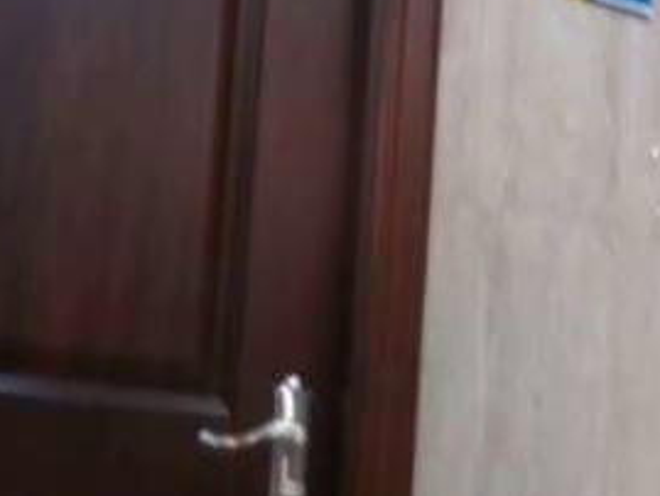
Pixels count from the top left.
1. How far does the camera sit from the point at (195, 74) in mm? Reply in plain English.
It's roughly 992 mm from the lens.
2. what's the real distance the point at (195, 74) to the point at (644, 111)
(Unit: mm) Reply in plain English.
Approximately 548 mm.
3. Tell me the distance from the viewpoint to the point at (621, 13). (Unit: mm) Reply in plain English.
It's 990 mm away.
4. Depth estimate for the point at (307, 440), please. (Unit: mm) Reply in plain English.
Its depth is about 956 mm.
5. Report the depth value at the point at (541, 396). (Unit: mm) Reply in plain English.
It's 911 mm away.
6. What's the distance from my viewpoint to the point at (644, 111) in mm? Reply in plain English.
Looks like 978 mm.
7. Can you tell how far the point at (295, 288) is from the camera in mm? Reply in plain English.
Around 979 mm.
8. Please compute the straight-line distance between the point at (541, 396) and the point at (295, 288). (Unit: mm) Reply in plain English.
Roughly 309 mm in a straight line.
